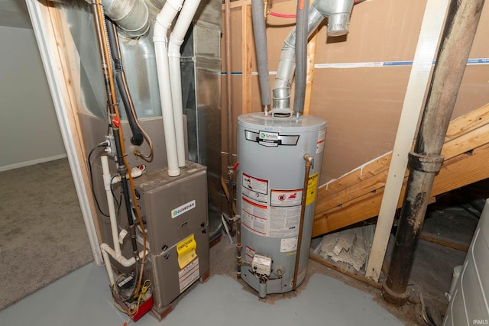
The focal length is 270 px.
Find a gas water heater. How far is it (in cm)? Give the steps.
Location: (276, 197)
Endpoints: (270, 293), (280, 117)
Apparent size = √((280 - 270)² + (293 - 117)²) = 176 px
Actual size ≈ 128.4 cm
Depth = focal length · actual size / apparent size = 270 · 128.4 / 176 = 197.0 cm
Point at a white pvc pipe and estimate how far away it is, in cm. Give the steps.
Location: (111, 204)
Endpoints: (103, 155), (118, 256)
Apparent size = √((118 - 103)² + (256 - 155)²) = 102 px
Actual size ≈ 71.6 cm
Depth = focal length · actual size / apparent size = 270 · 71.6 / 102 = 189.5 cm
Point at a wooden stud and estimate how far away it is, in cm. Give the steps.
Location: (247, 58)
Endpoints: (246, 113), (247, 4)
Apparent size = √((247 - 246)² + (113 - 4)²) = 109 px
Actual size ≈ 101.6 cm
Depth = focal length · actual size / apparent size = 270 · 101.6 / 109 = 251.7 cm
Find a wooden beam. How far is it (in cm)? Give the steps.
Location: (344, 272)
Endpoints: (309, 255), (381, 288)
Apparent size = √((381 - 309)² + (288 - 255)²) = 79 px
Actual size ≈ 77.3 cm
Depth = focal length · actual size / apparent size = 270 · 77.3 / 79 = 264.2 cm
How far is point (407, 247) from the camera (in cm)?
205.7
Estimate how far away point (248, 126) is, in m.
1.896
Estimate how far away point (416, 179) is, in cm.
189.1
